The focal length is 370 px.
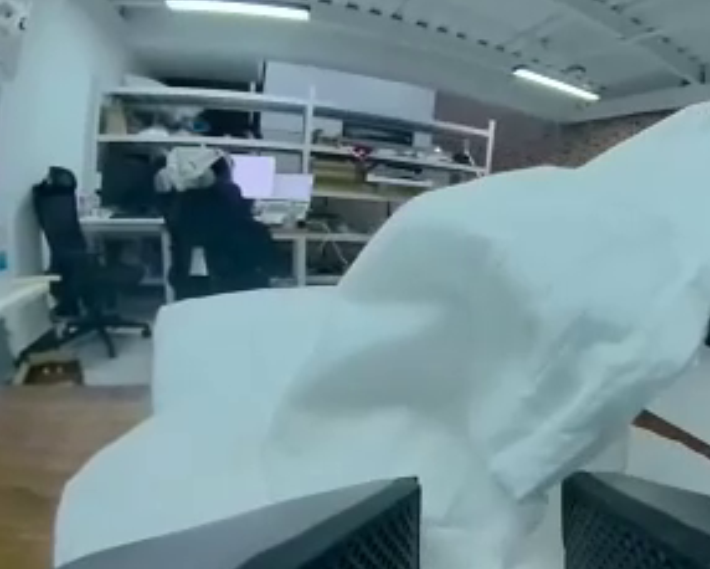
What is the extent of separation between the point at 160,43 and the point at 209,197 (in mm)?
2703

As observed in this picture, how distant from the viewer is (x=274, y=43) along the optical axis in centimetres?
361.5

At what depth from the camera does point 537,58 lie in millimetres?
3544

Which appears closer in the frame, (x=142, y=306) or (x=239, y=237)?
(x=239, y=237)

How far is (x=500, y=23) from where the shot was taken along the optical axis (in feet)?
9.85

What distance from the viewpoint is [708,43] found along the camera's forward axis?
198.6 centimetres

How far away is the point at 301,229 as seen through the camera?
273.2 centimetres

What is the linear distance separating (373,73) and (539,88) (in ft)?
7.28

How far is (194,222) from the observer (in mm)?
2096

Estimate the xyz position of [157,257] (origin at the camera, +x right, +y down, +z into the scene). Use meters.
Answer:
(-1.827, -0.243, 3.489)

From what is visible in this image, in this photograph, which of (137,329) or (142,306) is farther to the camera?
(142,306)

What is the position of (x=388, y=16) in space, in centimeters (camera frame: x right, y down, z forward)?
(18.3, -268.3, 332.6)

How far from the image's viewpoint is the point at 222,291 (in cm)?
220.0

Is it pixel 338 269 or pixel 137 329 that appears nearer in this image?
pixel 137 329

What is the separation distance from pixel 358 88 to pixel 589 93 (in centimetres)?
344.6

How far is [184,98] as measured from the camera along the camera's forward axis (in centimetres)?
330.9

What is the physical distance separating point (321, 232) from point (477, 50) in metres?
2.62
